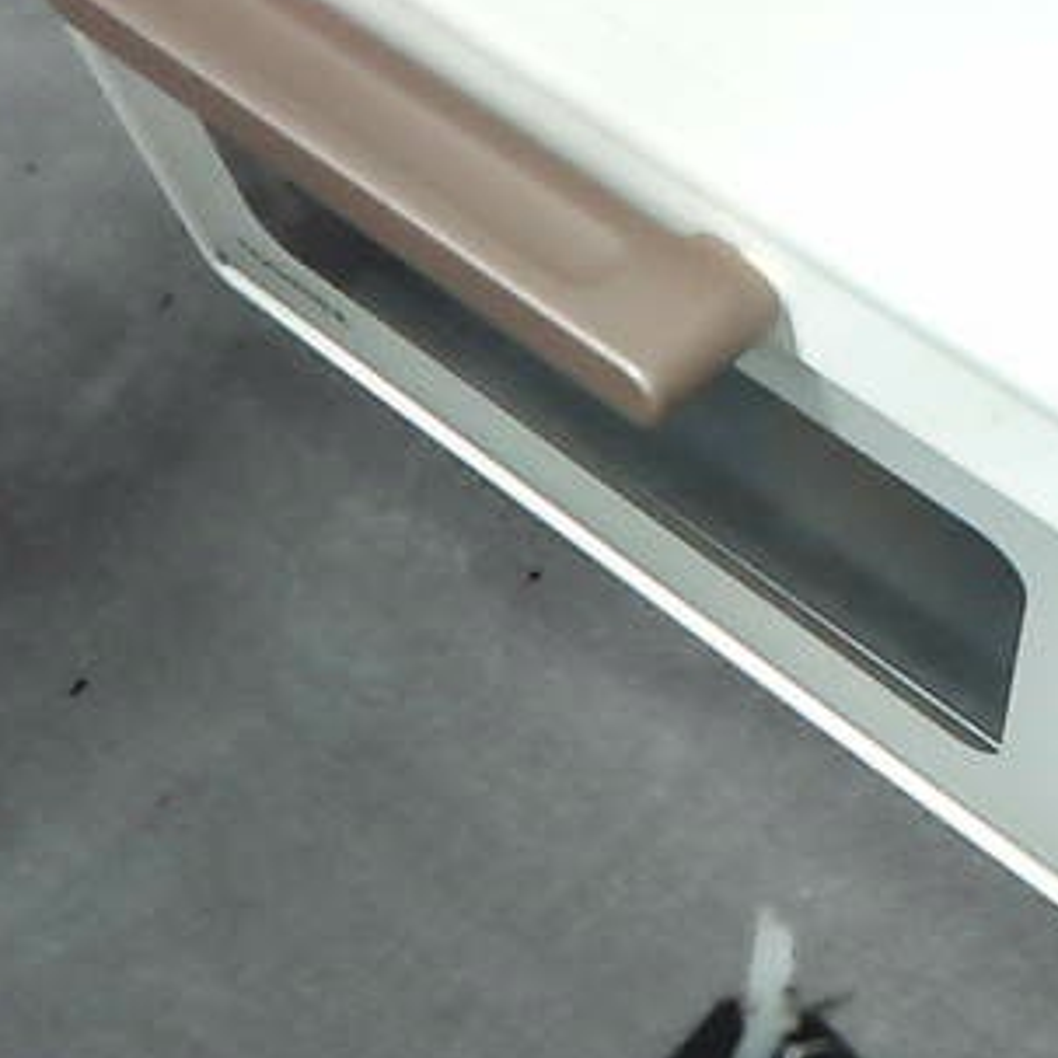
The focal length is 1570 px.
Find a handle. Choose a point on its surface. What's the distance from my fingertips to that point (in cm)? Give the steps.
Where the fingertips would meet: pixel (766, 1039), depth ≈ 13.4 cm
Handle: pixel (410, 151), depth ≈ 23.3 cm
Forward = object depth - fingertip depth = 23.3 - 13.4 = 9.9 cm
Right of the fingertips ≈ -5.3 cm
Down from the fingertips ≈ -11.2 cm
Straight-line distance = √(forward² + right² + down²) = √(9.9² + (-5.3)² + (-11.2)²) = 15.9 cm
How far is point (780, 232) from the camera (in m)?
0.214
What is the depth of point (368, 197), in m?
0.232
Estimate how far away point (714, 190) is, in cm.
21.7
